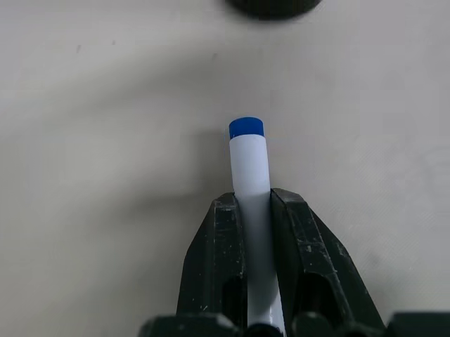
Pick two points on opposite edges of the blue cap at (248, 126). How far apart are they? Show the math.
Real size ≈ 1.2 cm
Edges: (229, 128), (263, 126)
Size in pixels = √((263 - 229)² + (128 - 126)²) = 34 px
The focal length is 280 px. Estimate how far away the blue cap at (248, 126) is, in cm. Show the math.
Distance from the camera = focal length · real size / size in pixels = 280 · 1.2 / 34 = 9.9 cm
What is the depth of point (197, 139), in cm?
11.4
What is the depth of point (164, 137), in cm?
11.5
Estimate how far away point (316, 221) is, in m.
0.074
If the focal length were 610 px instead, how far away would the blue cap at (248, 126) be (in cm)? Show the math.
Distance from the camera = focal length · real size / size in pixels = 610 · 1.2 / 34 = 21.5 cm
